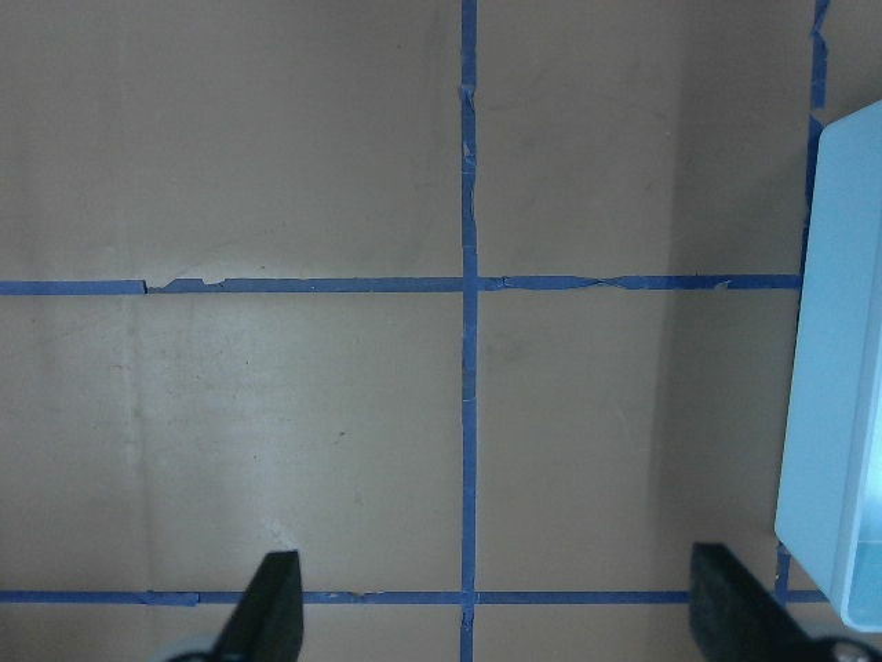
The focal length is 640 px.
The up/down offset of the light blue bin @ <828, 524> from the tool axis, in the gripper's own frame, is 88 mm down.
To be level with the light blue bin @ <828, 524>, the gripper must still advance 227 mm.
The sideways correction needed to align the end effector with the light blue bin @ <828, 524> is 226 mm right.
